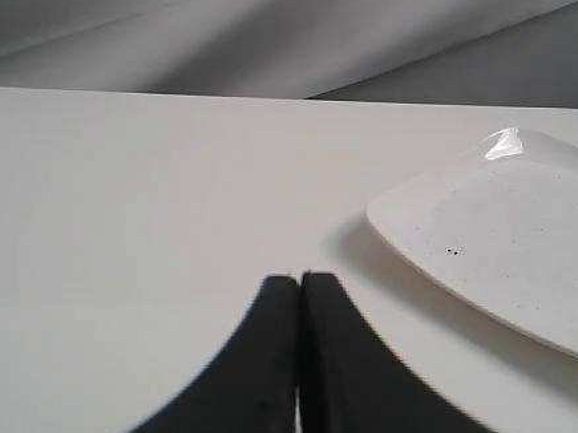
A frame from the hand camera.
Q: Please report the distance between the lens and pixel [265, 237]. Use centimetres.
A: 45 cm, roughly.
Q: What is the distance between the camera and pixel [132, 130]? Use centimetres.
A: Maybe 59 cm.
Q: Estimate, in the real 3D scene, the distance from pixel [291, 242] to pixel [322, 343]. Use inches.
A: Best guess: 14 in.
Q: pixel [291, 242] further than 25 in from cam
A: no
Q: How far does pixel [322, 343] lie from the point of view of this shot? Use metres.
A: 0.09 m from the camera.
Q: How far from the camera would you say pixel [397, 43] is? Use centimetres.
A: Approximately 80 cm.
